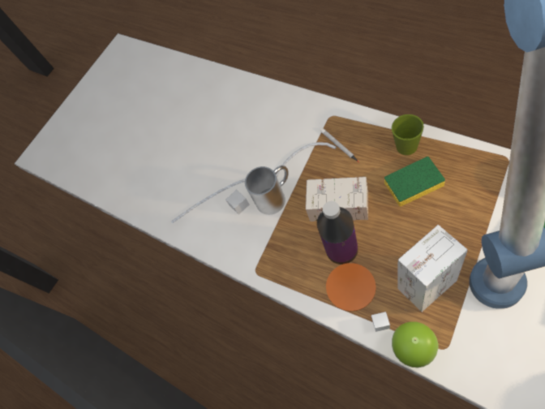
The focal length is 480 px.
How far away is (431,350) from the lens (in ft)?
2.859

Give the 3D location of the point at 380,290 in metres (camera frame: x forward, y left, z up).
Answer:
(1.003, -0.222, -0.176)

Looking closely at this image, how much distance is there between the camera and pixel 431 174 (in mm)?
1061

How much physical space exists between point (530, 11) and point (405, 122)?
640 mm

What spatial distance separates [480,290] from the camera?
92.7 cm

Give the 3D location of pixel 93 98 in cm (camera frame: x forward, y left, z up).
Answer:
(144.7, 54.0, 32.0)

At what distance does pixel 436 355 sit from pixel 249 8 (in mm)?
2044

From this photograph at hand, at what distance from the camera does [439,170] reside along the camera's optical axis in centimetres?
109.4

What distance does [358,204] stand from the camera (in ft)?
3.373

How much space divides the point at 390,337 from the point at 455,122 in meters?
1.212

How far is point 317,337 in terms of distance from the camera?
1657 mm

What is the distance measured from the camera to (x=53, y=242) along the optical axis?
2.083 metres

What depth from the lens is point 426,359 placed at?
0.871m

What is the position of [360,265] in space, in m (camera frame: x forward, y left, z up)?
(1.031, -0.186, -0.129)

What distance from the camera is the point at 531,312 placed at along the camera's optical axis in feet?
3.032

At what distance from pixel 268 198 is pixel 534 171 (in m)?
0.564
